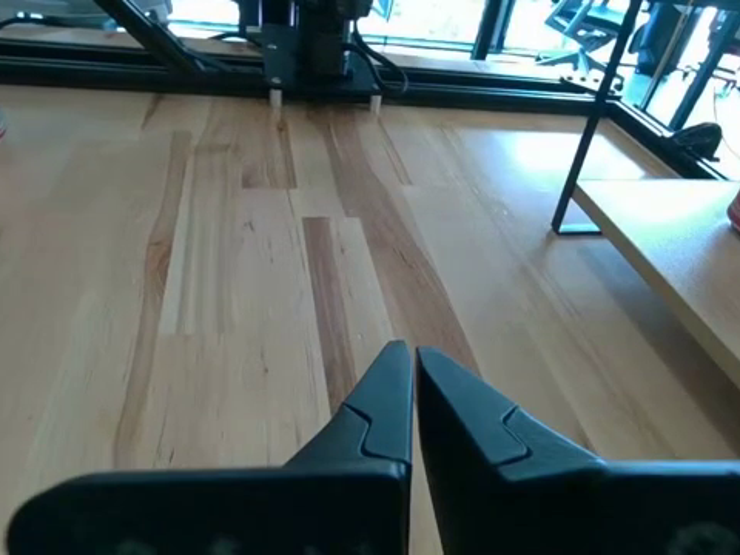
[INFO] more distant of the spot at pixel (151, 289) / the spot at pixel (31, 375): The spot at pixel (151, 289).
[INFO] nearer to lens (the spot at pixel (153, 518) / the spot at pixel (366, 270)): The spot at pixel (153, 518).
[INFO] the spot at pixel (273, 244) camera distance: 34.8 cm.
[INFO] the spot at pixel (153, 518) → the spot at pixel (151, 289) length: 29.0 cm.
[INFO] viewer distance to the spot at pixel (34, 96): 47.5 cm.
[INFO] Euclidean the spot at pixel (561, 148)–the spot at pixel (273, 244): 35.3 cm.
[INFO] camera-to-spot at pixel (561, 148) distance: 53.7 cm.
